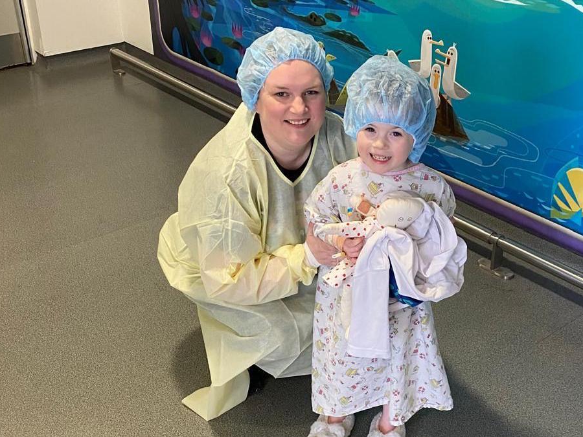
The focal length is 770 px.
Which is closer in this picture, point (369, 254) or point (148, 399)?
point (369, 254)

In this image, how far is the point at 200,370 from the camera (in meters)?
2.39

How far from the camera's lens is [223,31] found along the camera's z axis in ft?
13.9

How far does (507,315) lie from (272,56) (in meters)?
1.27

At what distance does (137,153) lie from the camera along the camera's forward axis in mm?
3810

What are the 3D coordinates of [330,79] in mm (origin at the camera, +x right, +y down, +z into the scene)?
(103, -364, 2029)

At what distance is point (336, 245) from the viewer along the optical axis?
5.85ft

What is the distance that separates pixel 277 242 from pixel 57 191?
5.56 feet

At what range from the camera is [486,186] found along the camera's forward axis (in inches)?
122

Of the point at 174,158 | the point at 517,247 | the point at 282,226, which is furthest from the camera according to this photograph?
the point at 174,158

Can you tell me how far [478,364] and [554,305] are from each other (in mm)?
448

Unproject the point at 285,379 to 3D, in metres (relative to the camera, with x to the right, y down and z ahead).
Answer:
(-0.02, 0.49, 2.35)

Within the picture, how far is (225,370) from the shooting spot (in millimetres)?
2147

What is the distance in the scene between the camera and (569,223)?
2.82 m

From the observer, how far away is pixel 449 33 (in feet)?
9.75

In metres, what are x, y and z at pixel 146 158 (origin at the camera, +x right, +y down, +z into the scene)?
(-0.69, -0.29, 3.75)

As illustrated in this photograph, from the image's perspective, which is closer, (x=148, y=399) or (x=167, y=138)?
(x=148, y=399)

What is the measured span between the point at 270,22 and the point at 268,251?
2.04 m

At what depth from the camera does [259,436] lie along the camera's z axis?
2136 mm

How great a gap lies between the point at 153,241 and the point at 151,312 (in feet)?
1.56

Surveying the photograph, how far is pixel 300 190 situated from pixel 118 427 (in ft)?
2.73

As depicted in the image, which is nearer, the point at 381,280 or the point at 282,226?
the point at 381,280

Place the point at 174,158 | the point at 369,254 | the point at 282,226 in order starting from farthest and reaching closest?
the point at 174,158 → the point at 282,226 → the point at 369,254
